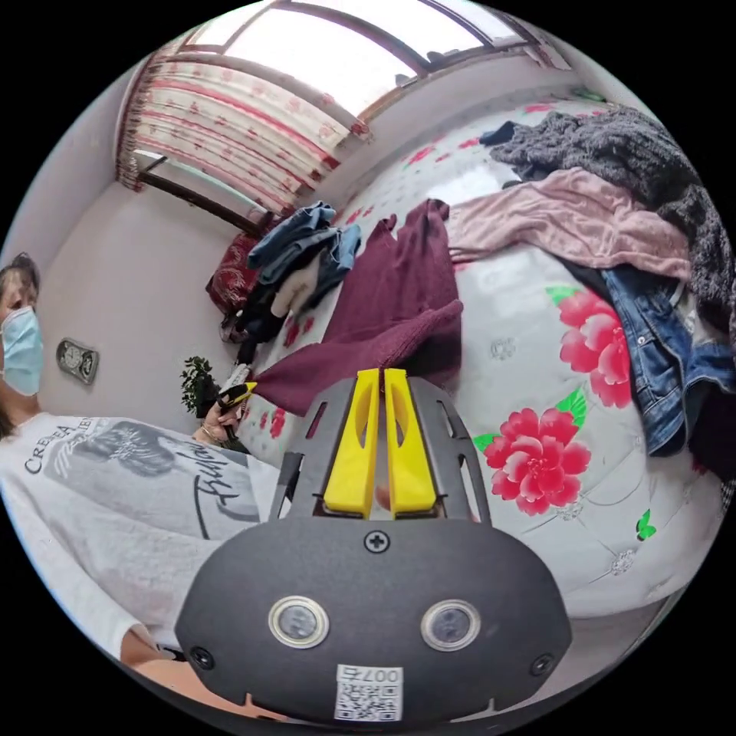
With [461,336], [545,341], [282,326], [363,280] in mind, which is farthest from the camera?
[282,326]

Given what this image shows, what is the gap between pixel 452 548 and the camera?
0.135 feet

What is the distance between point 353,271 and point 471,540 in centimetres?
76.3

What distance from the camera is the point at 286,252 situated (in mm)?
661

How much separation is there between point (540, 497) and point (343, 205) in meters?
1.90

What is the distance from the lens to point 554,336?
0.22 metres

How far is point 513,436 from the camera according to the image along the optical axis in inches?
8.79

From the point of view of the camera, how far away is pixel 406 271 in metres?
0.47

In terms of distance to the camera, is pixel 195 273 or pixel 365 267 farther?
pixel 195 273

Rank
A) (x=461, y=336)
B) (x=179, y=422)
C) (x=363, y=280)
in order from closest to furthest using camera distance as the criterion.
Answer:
(x=461, y=336) < (x=363, y=280) < (x=179, y=422)

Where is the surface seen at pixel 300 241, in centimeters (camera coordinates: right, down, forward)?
(-22.6, -45.5, 63.1)

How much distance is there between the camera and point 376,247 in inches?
25.11

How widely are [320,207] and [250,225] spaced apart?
4.493 ft

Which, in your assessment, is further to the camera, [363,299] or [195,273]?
[195,273]

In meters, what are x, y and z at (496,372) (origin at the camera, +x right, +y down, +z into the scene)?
(0.180, -0.004, 0.268)

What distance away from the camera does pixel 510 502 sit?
0.19 metres

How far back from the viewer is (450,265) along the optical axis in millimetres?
379

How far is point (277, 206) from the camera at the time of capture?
1.54 metres

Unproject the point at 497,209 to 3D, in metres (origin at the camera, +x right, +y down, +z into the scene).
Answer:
(0.280, -0.356, 0.331)

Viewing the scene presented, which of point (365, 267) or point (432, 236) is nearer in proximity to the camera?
point (432, 236)

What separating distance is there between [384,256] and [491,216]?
0.32 m

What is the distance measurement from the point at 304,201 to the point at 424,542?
7.318 feet

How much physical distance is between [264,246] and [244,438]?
0.88 meters
